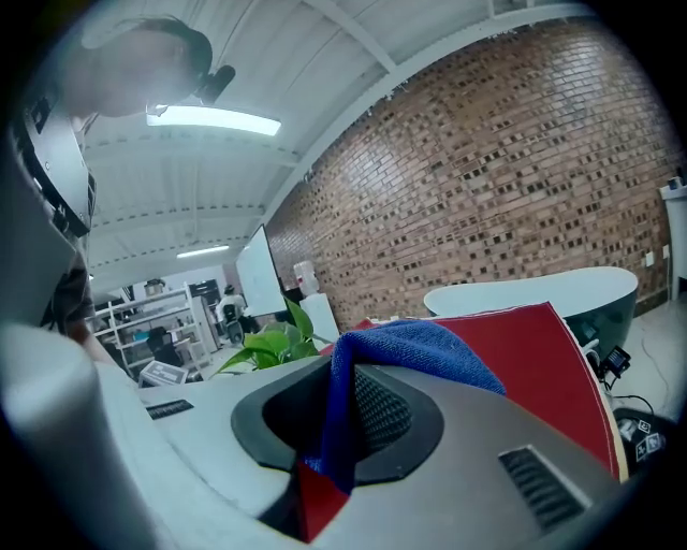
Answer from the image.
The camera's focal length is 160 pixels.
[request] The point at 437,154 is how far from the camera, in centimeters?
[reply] Around 102.0 centimeters.
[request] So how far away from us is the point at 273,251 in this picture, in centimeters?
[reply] Around 323.2 centimeters.
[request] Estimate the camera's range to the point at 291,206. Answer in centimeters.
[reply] Around 248.4 centimeters.
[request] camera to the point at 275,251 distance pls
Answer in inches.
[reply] Around 124.9 inches.
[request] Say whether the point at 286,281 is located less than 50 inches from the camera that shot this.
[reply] No.
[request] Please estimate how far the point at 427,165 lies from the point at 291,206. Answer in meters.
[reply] Around 2.084 meters.
